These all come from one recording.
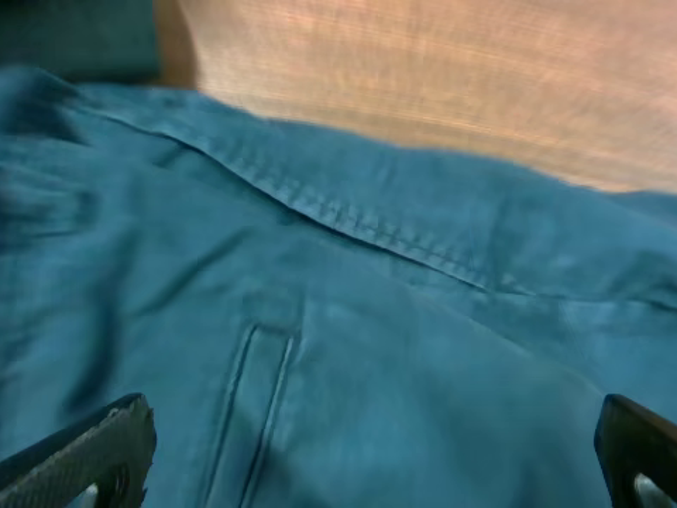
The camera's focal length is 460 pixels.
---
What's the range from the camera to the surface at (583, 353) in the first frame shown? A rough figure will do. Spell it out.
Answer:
twenty-two centimetres
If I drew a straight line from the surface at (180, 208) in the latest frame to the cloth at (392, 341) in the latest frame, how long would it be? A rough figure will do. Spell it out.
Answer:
eleven centimetres
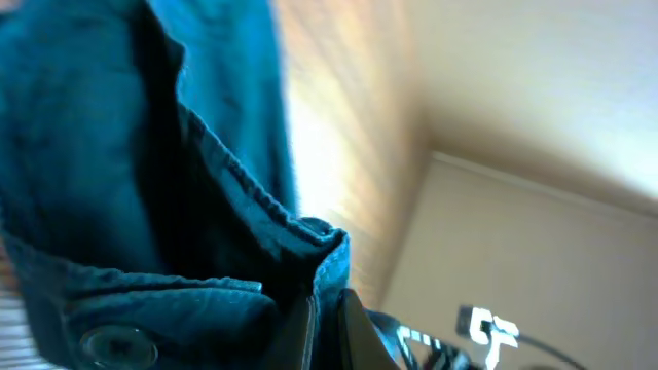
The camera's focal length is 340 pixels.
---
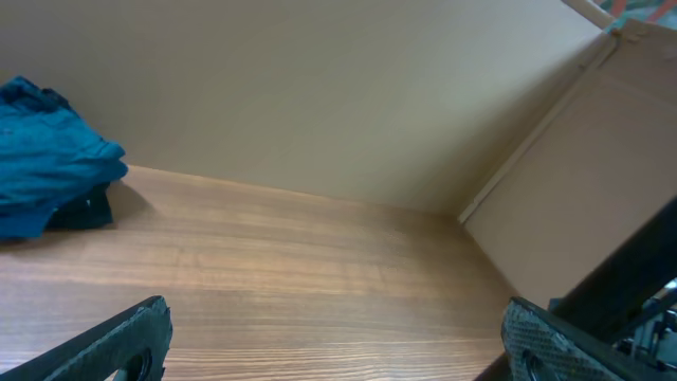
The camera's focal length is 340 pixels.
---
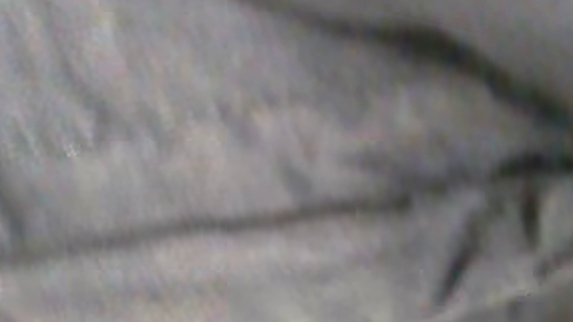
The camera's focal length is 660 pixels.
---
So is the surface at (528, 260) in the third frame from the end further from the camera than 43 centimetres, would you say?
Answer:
yes
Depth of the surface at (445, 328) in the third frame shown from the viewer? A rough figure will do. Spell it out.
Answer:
eighty centimetres
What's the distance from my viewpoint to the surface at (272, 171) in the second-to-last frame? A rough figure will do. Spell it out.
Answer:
ninety-eight centimetres
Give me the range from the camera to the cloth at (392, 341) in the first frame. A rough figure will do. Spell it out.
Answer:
twenty-one centimetres
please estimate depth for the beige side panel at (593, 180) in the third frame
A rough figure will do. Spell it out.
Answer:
ninety-one centimetres
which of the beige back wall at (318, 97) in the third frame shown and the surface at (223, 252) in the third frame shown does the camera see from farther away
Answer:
the beige back wall at (318, 97) in the third frame shown
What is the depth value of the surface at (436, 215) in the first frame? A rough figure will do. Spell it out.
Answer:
twenty-two centimetres
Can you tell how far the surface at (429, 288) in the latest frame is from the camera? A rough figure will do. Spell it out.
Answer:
thirteen centimetres
